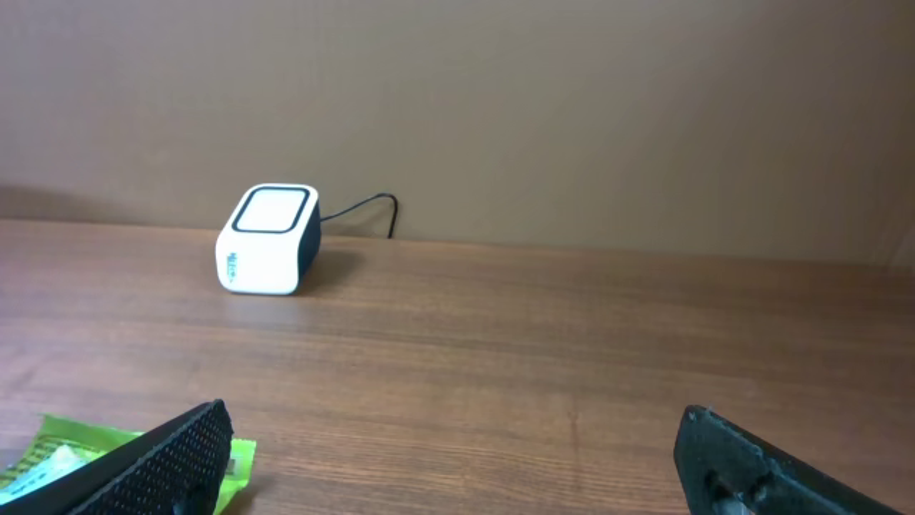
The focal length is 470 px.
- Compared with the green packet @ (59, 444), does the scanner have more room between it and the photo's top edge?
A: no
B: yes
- A: no
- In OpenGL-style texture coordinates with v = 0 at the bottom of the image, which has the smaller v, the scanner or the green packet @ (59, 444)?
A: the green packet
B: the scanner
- A: the green packet
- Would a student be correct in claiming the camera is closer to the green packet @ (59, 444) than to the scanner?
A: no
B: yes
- B: yes
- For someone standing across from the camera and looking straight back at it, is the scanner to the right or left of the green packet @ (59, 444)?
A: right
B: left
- B: left
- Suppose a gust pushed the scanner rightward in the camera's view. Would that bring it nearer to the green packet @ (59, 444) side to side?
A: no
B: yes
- A: no
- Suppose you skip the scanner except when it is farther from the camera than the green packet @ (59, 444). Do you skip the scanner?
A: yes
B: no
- B: no
